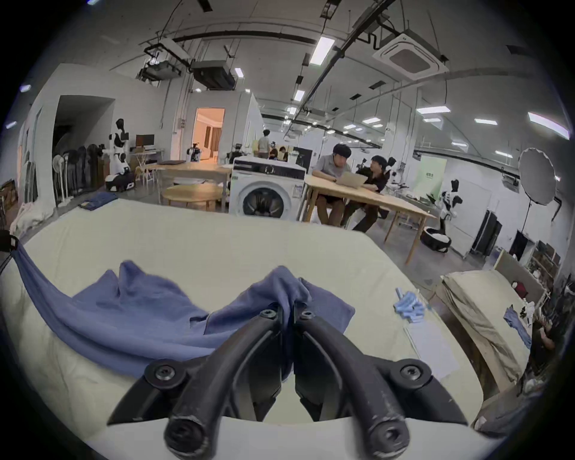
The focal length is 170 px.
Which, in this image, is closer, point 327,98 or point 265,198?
point 265,198

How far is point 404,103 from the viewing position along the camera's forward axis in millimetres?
4152

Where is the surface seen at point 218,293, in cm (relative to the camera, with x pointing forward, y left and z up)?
(39.9, 17.9, -16.4)

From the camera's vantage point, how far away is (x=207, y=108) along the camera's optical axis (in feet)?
14.99

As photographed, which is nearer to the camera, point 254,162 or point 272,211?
point 254,162

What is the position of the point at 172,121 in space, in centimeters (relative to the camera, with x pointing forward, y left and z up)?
(397.1, 375.4, 356.2)

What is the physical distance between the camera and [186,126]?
4.64 m

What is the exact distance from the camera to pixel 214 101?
14.650 ft

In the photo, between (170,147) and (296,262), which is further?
(170,147)

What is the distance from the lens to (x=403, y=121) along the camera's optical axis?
4469mm

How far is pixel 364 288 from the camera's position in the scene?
524 millimetres

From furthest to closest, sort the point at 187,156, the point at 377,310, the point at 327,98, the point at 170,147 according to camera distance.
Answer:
the point at 327,98, the point at 170,147, the point at 187,156, the point at 377,310

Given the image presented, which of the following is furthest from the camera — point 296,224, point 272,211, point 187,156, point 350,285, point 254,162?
point 187,156

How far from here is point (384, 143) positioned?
5299 millimetres

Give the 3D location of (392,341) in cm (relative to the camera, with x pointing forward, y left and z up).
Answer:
(32.8, -27.4, -29.2)

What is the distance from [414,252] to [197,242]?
10.092ft

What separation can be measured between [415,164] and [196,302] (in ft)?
24.14

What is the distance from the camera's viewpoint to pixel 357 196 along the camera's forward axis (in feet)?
4.54

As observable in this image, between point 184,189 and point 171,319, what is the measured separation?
68.68 inches

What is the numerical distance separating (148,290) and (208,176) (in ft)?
4.15

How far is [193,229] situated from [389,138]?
697.6 centimetres

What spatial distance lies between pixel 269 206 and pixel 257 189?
0.18 m

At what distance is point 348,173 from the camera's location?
157.8 centimetres
